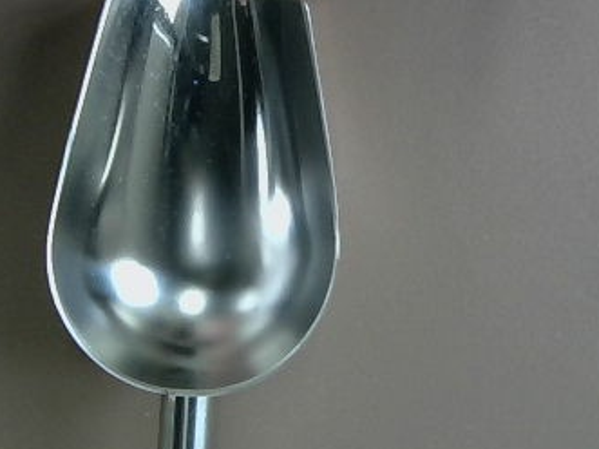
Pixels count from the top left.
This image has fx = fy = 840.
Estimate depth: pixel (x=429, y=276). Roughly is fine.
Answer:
33 cm
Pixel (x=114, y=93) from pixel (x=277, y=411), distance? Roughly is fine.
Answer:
14 cm
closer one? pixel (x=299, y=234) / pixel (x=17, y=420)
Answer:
pixel (x=299, y=234)
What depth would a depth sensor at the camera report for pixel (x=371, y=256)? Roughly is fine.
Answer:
32 cm
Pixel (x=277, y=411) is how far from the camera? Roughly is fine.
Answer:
34 cm
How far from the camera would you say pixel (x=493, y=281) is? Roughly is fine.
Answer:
33 cm
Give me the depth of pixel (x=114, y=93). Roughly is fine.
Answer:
29 cm
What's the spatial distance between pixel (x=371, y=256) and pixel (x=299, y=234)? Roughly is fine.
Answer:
4 cm
